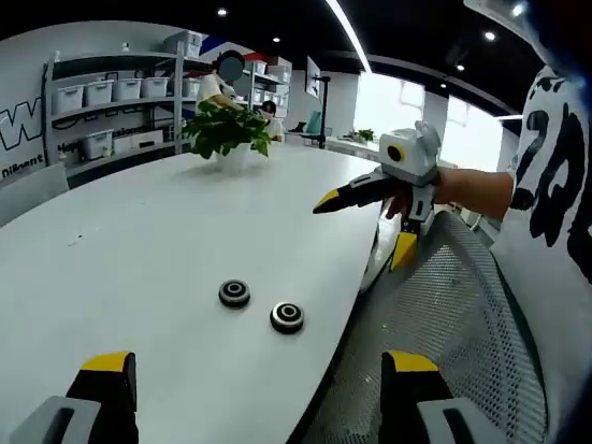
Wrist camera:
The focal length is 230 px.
Flicking between left and right images of a stereo camera here, which would appear to jump more: the potted plant located at x=224, y=130 or the small metal wheel located at x=286, y=315?
a. the small metal wheel
b. the potted plant
Answer: a
Suppose the photo is turned upside down. Does the potted plant located at x=224, y=130 end up nearer the top than the small metal wheel located at x=286, y=315?
a. no
b. yes
Answer: a
